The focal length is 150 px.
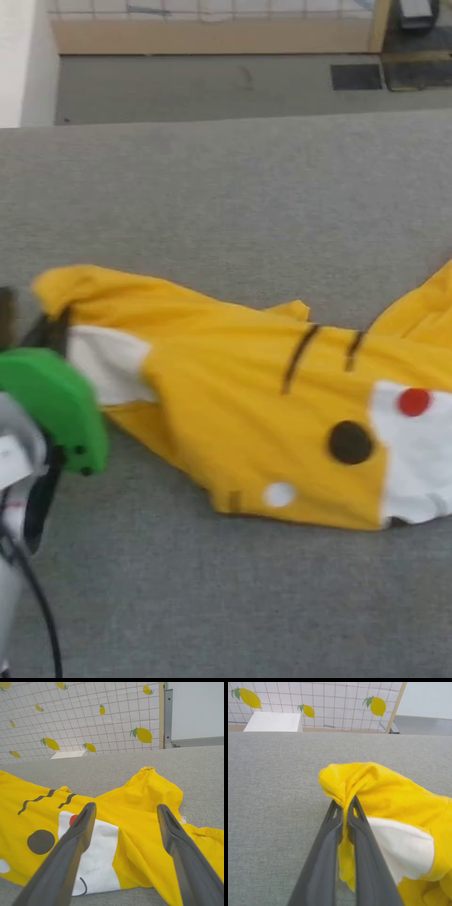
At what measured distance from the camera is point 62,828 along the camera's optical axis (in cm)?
19.7

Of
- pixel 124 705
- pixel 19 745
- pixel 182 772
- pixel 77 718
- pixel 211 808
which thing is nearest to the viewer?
pixel 211 808

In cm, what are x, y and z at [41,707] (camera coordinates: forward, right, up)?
(83.9, -37.9, 46.7)

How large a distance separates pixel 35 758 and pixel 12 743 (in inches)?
6.59

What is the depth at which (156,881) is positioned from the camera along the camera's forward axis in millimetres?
147

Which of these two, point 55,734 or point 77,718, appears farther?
point 55,734

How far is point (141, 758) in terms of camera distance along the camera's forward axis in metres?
0.367

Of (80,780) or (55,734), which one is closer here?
(80,780)

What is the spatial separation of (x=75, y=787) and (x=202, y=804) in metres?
0.233

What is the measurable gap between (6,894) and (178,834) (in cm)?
23.1

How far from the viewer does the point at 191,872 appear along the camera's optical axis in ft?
0.202

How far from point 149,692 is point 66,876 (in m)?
0.812

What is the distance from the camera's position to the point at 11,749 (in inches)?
42.84

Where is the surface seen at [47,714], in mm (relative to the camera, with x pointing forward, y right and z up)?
(860, -358, 440)

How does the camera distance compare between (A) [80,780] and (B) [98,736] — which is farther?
(B) [98,736]

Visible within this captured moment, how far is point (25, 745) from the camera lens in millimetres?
1042

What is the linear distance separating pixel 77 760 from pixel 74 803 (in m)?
0.236

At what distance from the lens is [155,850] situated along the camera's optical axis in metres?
0.162

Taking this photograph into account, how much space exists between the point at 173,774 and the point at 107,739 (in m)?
0.669

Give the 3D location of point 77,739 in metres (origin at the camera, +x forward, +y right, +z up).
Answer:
(0.929, -0.204, 0.323)

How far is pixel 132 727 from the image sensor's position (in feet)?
2.637

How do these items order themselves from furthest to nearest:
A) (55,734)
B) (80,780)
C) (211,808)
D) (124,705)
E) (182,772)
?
(55,734)
(124,705)
(80,780)
(182,772)
(211,808)

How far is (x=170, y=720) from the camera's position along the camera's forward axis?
2.929 ft
